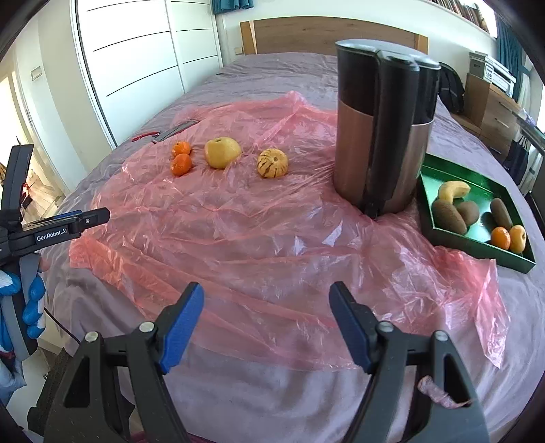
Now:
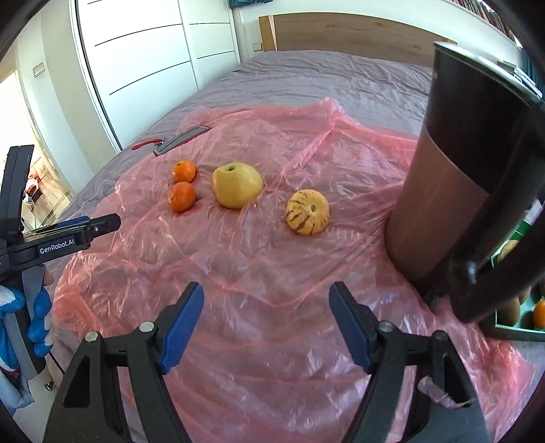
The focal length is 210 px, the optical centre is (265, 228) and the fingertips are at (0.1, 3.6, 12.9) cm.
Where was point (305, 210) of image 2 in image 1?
[269, 159]
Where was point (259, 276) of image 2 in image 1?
[238, 201]
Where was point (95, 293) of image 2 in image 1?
[110, 234]
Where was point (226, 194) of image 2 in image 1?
[215, 157]
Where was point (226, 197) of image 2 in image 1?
[214, 159]
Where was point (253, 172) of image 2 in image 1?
[234, 143]
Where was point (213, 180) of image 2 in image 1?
[205, 150]
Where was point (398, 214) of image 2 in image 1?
[336, 161]
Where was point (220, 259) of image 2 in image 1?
[211, 195]
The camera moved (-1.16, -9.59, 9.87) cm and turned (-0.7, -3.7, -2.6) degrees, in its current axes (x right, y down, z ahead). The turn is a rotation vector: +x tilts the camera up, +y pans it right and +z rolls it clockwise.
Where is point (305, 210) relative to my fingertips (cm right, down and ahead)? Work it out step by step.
In image 1: (269, 159)
Lens distortion: small
With the camera's turn undone = (269, 159) rotated by (0.7, 3.7, 2.6) degrees = (286, 156)
Shift in y = 156 - 210 = -54 px
Pixels from centre = 156 - 228 = -72 px
Depth = (focal length * move down - pixels from centre * move ahead) / shift = (210 * (-9.59) - (-72) * 9.87) / (-54) = (-2013.9 - (-710.64)) / (-54) = -1303.26 / (-54) = 24.1 cm
Right of the camera = (x - centre x) * depth / focal length = (305 - 265) * 24.1 / 210 = 4.6 cm
Down from the camera = (y - centre y) * depth / focal length = (210 - 228) * 24.1 / 210 = -2.1 cm
From the fingertips = (right, down, depth) - fingertips = (4.6, -2.1, 24.1) - (0.1, 3.6, 12.9) = (4.5, -5.7, 11.2) cm
Is that point where the fingertips would close? no
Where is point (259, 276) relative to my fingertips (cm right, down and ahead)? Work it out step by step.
In image 1: (238, 201)
Lens distortion: small
With the camera's turn undone = (238, 201) rotated by (0.7, 3.7, 2.6) degrees = (253, 198)
Shift in y = 198 - 276 = -78 px
Pixels from centre = 198 - 228 = -30 px
Depth = (focal length * move down - pixels from centre * move ahead) / shift = (210 * (-9.59) - (-30) * 9.87) / (-78) = (-2013.9 - (-296.1)) / (-78) = -1717.8 / (-78) = 22.0 cm
Right of the camera = (x - centre x) * depth / focal length = (259 - 265) * 22.0 / 210 = -0.6 cm
Down from the camera = (y - centre y) * depth / focal length = (276 - 228) * 22.0 / 210 = 5.0 cm
From the fingertips = (right, down, depth) - fingertips = (-0.6, 5.0, 22.0) - (0.1, 3.6, 12.9) = (-0.7, 1.4, 9.1) cm
Is that point where the fingertips would close? no
